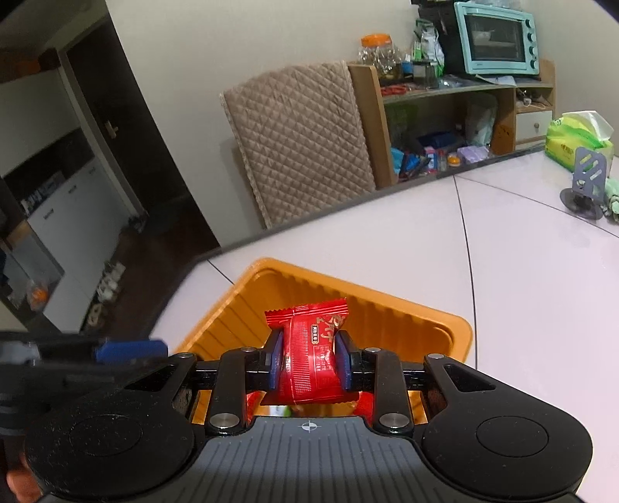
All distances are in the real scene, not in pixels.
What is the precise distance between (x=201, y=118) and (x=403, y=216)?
0.971 m

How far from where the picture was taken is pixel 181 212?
96.47 inches

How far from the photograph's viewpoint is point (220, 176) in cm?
118.2

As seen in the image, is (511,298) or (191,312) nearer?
(511,298)

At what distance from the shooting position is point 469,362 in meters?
0.222

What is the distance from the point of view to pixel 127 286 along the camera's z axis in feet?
6.080

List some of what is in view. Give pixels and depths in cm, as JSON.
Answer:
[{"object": "red snack packet", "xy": [309, 347], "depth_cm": 12.7}, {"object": "tray", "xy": [444, 328], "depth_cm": 18.6}]

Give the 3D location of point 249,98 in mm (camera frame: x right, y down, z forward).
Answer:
(-188, -542, 800)

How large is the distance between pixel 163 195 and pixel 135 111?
3.003 ft

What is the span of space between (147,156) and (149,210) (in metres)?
0.600

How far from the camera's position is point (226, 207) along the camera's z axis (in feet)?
4.223

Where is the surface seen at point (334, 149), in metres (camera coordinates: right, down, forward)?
(0.092, -0.404, 0.936)

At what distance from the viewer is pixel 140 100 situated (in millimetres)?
1943

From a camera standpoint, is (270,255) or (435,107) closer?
(270,255)

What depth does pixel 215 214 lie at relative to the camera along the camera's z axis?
1299 millimetres

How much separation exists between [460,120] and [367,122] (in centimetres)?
58.9

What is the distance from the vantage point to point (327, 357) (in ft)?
0.403

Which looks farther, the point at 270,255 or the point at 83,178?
the point at 83,178
